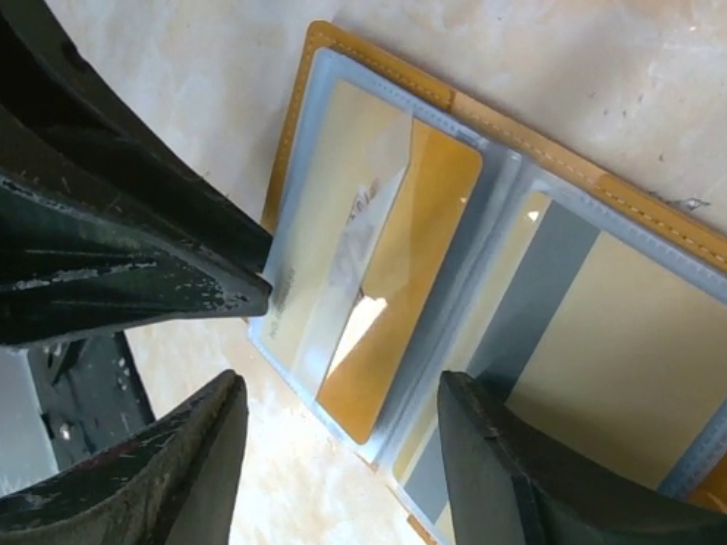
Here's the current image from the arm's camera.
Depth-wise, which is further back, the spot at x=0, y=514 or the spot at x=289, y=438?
The spot at x=289, y=438
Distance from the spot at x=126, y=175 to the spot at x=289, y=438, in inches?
4.0 inches
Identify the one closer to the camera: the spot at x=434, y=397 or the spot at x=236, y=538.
The spot at x=434, y=397
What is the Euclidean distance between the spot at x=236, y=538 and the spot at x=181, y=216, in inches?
5.2 inches
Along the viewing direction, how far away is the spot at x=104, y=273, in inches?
6.8 inches
